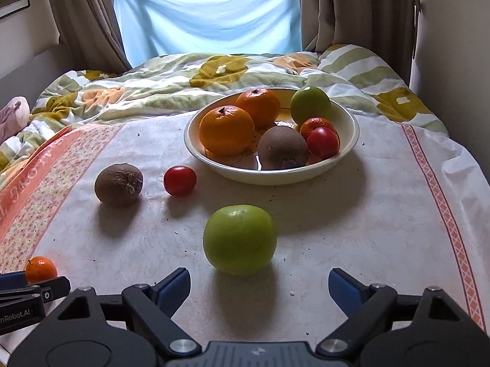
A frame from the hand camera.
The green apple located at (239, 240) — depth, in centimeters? 16.7 cm.
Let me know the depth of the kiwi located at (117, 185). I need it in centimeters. 23.1 cm.
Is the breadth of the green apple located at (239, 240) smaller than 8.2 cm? Yes.
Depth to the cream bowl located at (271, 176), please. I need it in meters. 0.222 m.
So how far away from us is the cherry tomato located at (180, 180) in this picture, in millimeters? 244 mm.
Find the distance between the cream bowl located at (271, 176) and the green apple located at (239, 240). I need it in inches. 3.1 in.
